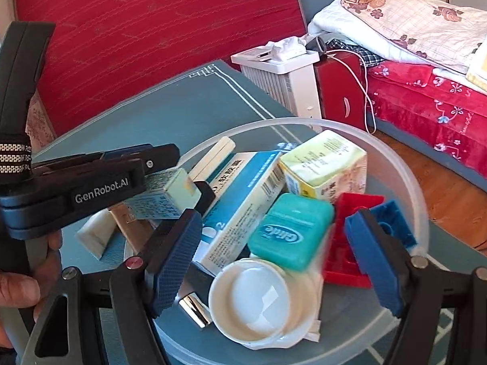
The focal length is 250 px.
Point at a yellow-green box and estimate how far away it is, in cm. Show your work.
Pixel: (321, 162)
Edge pixels: (285, 178), (367, 155)
Apparent span = sqrt((367 - 285)**2 + (178 - 155)**2) = 85 px
True span ~ 6.2 cm
Distance = focal length * true span / apparent span = 250 * 6.2 / 85 = 18.2 cm
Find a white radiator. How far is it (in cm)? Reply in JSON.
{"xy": [281, 74], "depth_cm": 94.7}
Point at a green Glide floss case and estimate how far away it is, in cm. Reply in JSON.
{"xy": [291, 231], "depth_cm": 13.7}
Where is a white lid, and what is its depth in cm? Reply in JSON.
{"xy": [252, 298], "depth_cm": 12.1}
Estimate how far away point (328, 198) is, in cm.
16.7
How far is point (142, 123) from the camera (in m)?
0.430
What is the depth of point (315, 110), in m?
1.089
